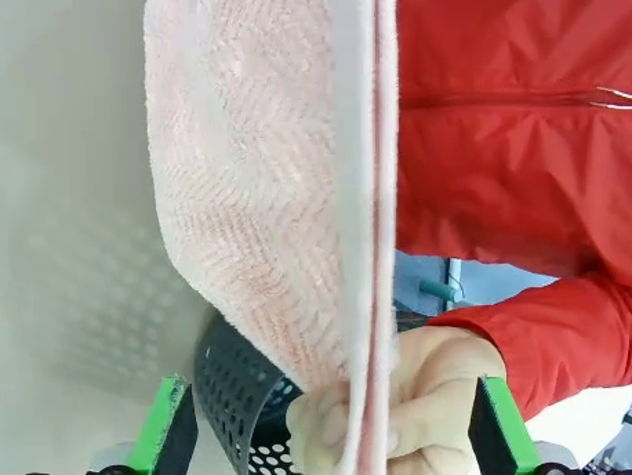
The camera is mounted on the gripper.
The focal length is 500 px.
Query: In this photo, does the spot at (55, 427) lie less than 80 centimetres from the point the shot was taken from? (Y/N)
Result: Y
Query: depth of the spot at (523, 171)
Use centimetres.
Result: 43.2 centimetres
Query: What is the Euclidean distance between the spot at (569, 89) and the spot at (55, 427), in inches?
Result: 24.0 inches
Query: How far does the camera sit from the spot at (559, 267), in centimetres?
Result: 48.4 centimetres
